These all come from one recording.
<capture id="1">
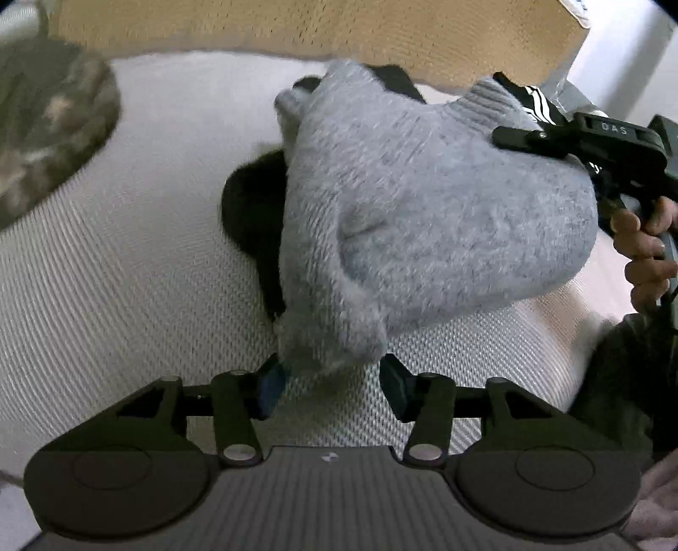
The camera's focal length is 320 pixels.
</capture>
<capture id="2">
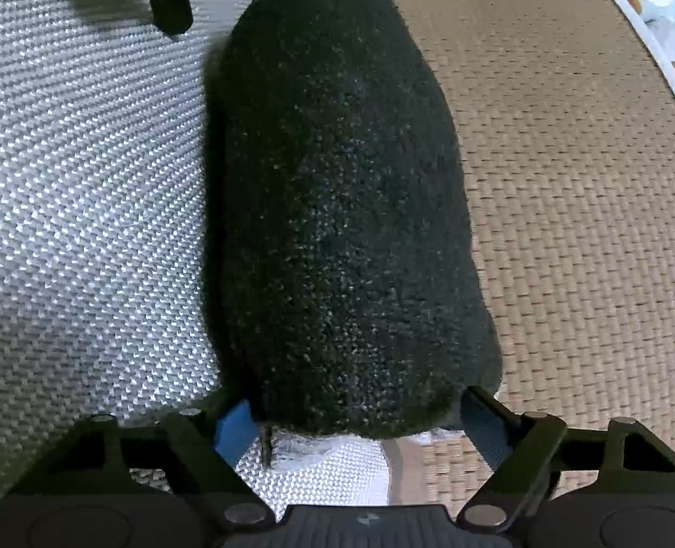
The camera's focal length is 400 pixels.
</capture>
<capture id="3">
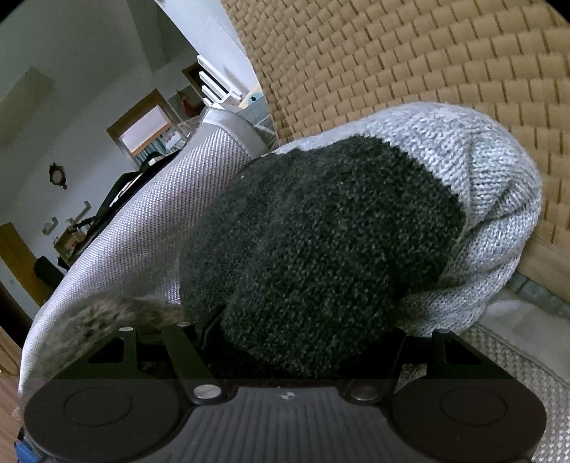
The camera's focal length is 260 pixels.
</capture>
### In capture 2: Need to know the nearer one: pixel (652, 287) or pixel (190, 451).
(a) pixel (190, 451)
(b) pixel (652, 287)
a

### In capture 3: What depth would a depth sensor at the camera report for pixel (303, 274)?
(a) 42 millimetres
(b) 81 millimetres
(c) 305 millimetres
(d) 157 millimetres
b

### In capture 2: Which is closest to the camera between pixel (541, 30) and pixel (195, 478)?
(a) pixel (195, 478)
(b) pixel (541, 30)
a

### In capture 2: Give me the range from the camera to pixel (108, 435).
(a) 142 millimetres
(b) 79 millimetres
b

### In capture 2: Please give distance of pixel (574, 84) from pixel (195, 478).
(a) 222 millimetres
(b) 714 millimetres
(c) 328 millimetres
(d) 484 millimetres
d

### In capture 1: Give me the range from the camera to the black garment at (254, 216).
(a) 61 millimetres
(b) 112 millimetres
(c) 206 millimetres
c

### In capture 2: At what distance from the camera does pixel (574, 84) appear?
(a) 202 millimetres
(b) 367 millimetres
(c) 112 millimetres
b

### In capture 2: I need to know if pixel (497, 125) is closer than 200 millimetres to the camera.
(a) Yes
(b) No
b

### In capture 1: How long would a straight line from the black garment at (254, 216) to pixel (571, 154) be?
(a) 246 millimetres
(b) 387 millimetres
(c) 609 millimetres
a

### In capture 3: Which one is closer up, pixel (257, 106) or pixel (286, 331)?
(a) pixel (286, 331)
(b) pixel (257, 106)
a

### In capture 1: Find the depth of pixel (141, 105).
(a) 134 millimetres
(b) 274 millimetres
b

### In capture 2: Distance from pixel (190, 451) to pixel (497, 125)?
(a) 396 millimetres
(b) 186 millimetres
a

